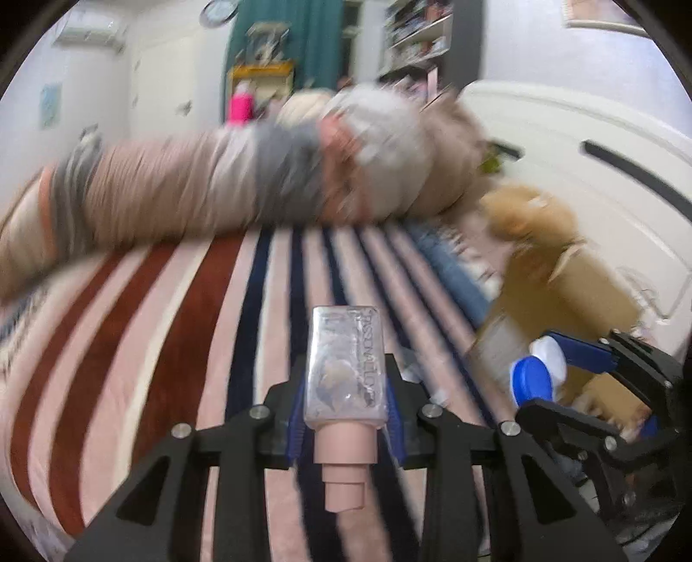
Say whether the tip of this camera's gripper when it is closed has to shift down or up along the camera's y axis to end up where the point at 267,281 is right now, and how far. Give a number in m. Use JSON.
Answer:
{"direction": "up", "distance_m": 0.054}

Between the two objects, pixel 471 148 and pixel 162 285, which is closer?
pixel 162 285

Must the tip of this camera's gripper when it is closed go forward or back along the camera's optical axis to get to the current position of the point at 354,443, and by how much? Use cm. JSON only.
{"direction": "back", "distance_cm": 4.5}

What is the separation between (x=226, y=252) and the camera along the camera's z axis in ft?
1.624

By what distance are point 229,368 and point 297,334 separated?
0.101m

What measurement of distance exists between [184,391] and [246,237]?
0.387 m

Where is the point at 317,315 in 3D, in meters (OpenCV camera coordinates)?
(-0.013, 0.011, 0.122)

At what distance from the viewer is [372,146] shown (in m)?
0.506

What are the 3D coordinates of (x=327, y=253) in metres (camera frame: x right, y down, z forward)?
(-0.035, -0.078, 0.524)

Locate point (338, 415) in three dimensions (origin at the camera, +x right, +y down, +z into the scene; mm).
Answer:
(-2, 45, 90)

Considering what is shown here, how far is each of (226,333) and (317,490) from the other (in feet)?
0.748

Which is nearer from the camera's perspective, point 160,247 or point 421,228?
point 160,247

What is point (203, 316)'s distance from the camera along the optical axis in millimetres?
347

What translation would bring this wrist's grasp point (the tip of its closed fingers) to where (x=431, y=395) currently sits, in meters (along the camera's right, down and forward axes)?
(0.102, 0.085, 0.152)

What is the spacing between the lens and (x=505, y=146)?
86.4 centimetres

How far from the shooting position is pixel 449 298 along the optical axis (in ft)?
1.434

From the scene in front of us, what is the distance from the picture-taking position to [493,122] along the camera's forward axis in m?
0.905

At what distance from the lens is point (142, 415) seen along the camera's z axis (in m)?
0.207

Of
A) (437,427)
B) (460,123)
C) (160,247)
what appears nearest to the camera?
(437,427)

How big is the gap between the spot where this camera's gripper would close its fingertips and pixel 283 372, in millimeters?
185

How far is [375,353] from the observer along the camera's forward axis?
0.357 feet

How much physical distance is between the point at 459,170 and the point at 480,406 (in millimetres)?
554

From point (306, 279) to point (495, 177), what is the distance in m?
0.776

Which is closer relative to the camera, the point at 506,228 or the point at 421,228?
the point at 506,228

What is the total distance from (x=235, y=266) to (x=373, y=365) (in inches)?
16.59

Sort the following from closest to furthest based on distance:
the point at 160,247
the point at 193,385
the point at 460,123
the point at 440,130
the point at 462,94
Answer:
the point at 193,385 → the point at 160,247 → the point at 440,130 → the point at 460,123 → the point at 462,94

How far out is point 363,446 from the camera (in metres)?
0.086
